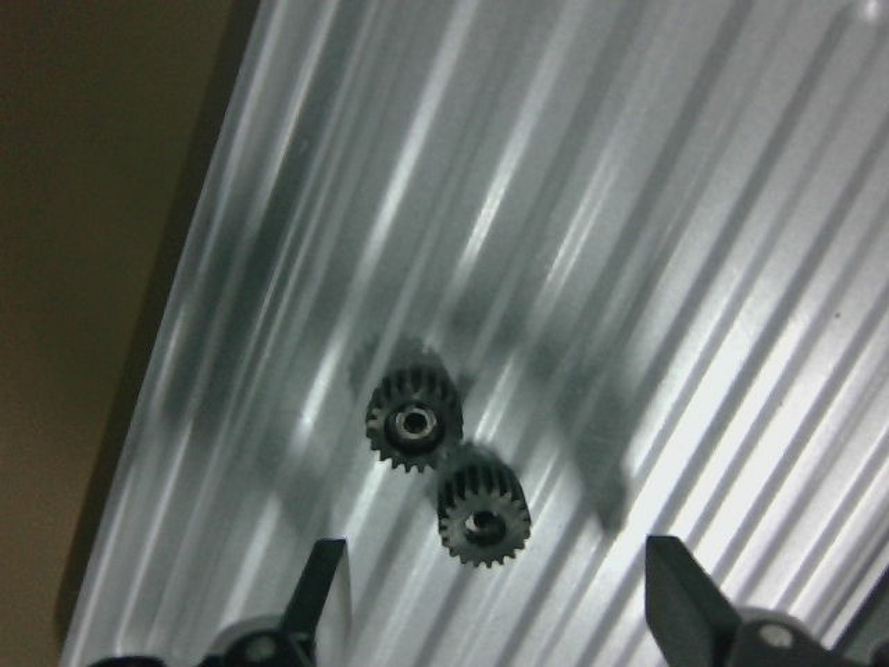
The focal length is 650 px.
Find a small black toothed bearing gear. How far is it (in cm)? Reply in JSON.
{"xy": [414, 410], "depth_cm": 14.2}
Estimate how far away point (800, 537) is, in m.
0.16
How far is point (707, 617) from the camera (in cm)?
11.5
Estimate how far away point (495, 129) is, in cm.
13.5
